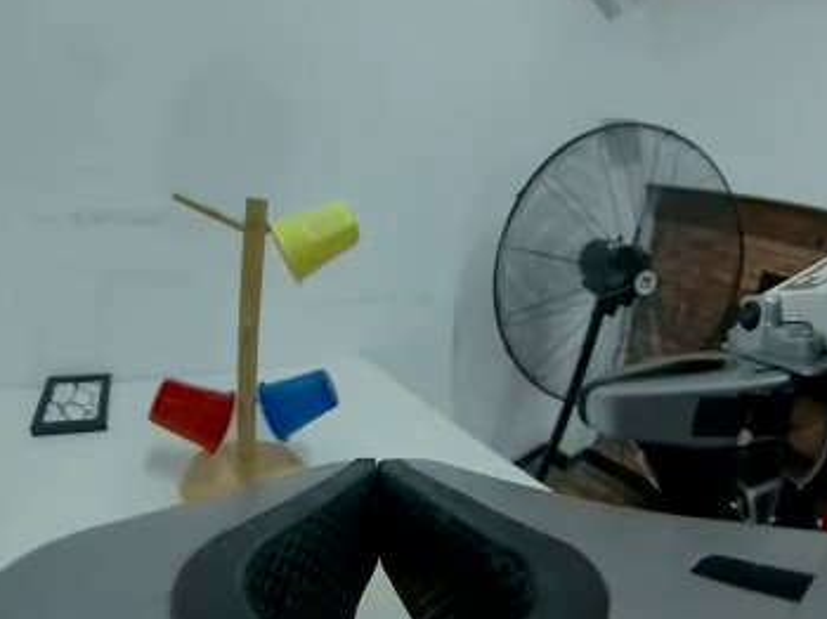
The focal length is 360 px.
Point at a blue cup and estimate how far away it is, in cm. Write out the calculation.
Location: (301, 402)
Opposite edges: (263, 415), (336, 396)
Apparent span = √((336 − 263)² + (415 − 396)²) = 75 px
Real span ≈ 8.3 cm
Depth = focal length × real span / apparent span = 360 × 8.3 / 75 = 39.8 cm
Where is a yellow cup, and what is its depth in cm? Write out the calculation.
Location: (315, 239)
Opposite edges: (282, 254), (356, 217)
Apparent span = √((356 − 282)² + (254 − 217)²) = 83 px
Real span ≈ 8.1 cm
Depth = focal length × real span / apparent span = 360 × 8.1 / 83 = 35.1 cm
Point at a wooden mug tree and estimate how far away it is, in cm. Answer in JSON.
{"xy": [254, 320], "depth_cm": 34.9}
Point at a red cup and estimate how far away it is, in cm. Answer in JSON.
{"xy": [194, 412], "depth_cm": 33.3}
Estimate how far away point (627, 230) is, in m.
0.88
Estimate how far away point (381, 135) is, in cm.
73.0
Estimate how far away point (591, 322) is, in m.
0.97
